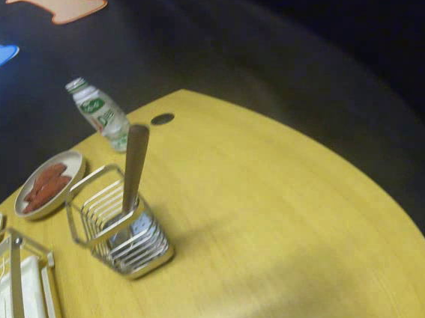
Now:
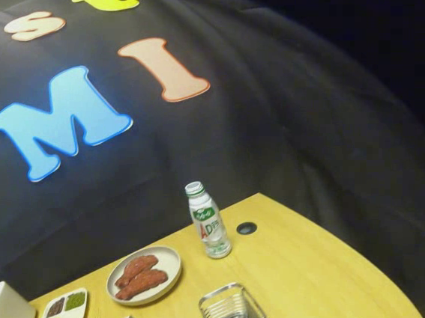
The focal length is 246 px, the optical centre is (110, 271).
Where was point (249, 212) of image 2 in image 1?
[168, 105]
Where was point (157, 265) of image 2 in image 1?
[65, 171]
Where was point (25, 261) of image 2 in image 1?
out of view
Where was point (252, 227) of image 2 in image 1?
[169, 117]
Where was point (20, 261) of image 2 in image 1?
out of view
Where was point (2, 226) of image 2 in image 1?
out of view
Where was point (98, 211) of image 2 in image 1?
out of view
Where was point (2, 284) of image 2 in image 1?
out of view
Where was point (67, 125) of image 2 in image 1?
out of view
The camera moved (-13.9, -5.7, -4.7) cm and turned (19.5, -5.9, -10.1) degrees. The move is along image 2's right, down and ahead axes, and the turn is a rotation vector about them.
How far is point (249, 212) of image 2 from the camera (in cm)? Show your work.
Same point in image 1: (168, 105)
Lens distortion: too large to triangulate
Depth by eye ≈ 62.0 cm
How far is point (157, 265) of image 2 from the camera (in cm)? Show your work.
Same point in image 1: (65, 171)
Lens distortion: too large to triangulate
Depth by eye ≈ 62.3 cm
